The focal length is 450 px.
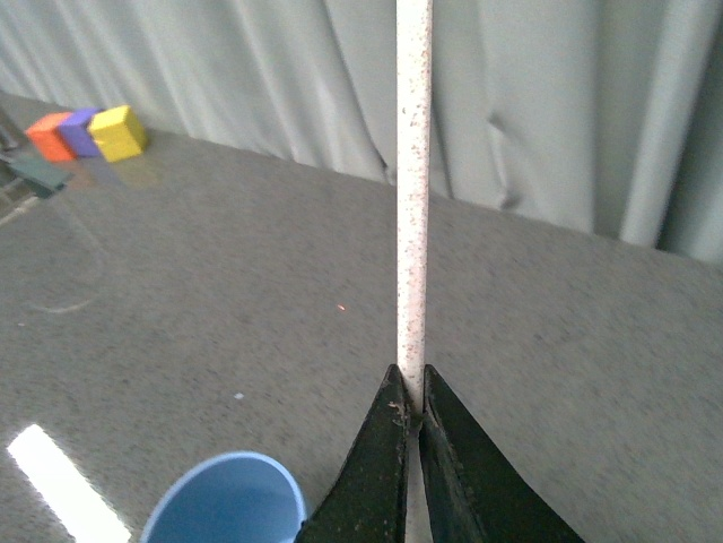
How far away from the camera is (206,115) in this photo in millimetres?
675

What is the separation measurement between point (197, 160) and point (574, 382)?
0.612 m

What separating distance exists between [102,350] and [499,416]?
1.251 ft

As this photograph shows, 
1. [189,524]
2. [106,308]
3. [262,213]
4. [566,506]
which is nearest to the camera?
[189,524]

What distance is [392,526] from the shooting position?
59 millimetres

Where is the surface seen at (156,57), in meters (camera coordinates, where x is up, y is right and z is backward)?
(0.316, -0.296, -0.641)

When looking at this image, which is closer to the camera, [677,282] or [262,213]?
[677,282]

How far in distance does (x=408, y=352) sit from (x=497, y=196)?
0.416 m

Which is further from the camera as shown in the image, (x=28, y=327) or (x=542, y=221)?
(x=28, y=327)

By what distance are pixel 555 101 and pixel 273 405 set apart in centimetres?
33.4

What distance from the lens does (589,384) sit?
0.321 metres

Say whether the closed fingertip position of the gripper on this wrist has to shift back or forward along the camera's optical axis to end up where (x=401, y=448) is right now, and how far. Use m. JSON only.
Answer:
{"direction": "back", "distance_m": 0.027}

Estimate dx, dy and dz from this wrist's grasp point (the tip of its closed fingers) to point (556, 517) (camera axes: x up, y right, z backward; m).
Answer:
(-0.010, 0.019, 0.040)

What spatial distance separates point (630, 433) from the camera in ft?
0.953

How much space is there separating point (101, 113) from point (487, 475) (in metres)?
0.882

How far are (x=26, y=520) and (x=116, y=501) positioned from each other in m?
0.072

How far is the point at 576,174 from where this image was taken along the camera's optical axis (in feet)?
1.326

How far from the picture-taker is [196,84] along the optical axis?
63.4 centimetres

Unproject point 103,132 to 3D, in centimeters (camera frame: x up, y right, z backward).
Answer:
(23.1, -41.4, -71.4)

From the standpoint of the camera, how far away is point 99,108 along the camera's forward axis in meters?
0.774

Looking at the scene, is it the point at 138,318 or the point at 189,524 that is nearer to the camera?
the point at 189,524

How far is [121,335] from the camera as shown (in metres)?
0.456

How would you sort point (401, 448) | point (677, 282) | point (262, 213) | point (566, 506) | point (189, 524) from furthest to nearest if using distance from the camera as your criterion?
point (262, 213), point (677, 282), point (566, 506), point (189, 524), point (401, 448)

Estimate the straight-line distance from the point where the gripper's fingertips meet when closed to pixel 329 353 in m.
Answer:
0.294

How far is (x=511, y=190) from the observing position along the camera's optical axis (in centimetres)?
45.4

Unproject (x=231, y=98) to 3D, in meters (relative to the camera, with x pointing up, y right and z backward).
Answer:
(0.243, -0.179, -0.612)

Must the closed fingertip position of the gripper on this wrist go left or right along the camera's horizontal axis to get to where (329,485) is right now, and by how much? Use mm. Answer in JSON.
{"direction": "left", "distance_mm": 30}
